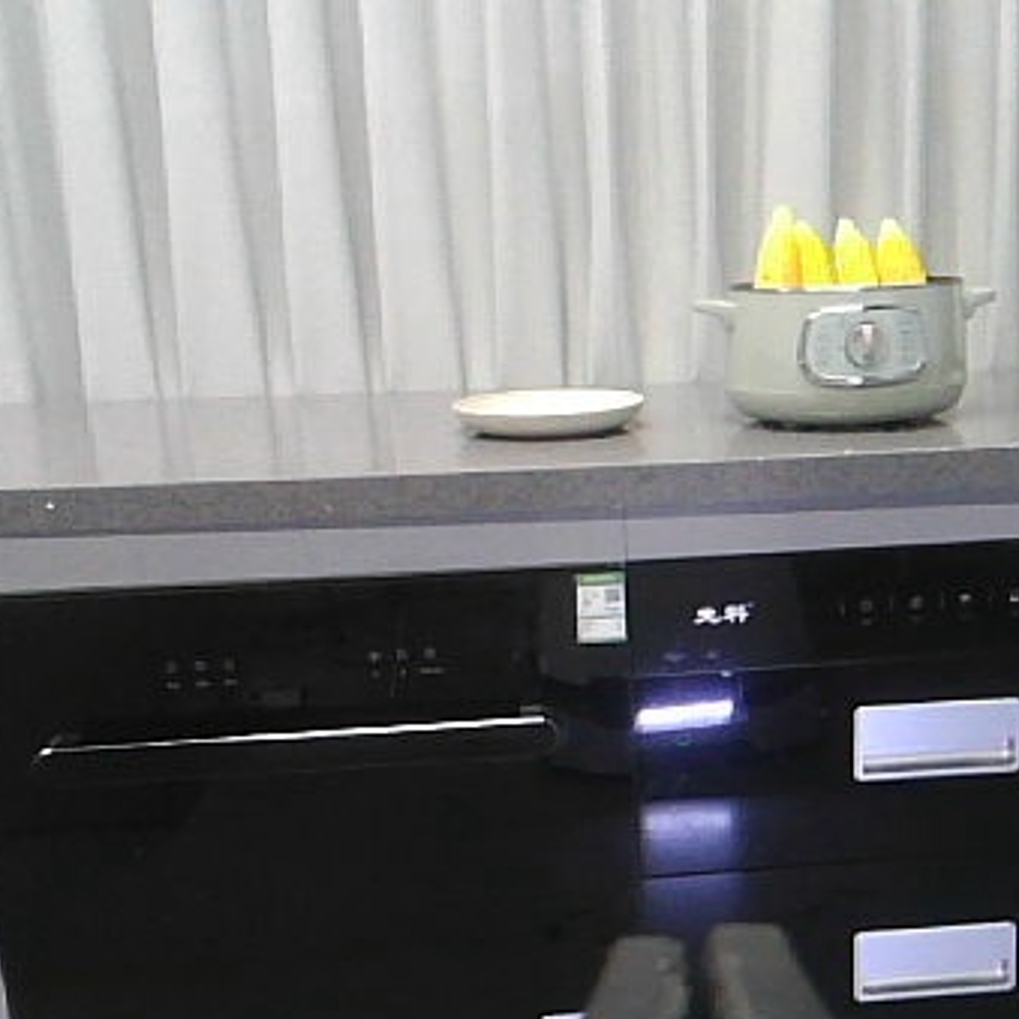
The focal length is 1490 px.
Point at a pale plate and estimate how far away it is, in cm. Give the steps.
Position in the image: (575, 407)
Edge pixels: (455, 413), (635, 413)
Size in the image = 635 − 455 = 180 px
Physical size ≈ 17.7 cm
Depth = focal length × physical size / size in the image = 1490 × 17.7 / 180 = 146.5 cm
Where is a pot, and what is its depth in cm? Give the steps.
Position in the image: (834, 353)
Edge pixels: (730, 356), (964, 349)
Size in the image = √((964 − 730)² + (356 − 349)²) = 234 px
Physical size ≈ 22.8 cm
Depth = focal length × physical size / size in the image = 1490 × 22.8 / 234 = 145.2 cm
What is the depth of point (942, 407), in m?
1.472
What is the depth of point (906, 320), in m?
1.402
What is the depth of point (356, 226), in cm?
185.1
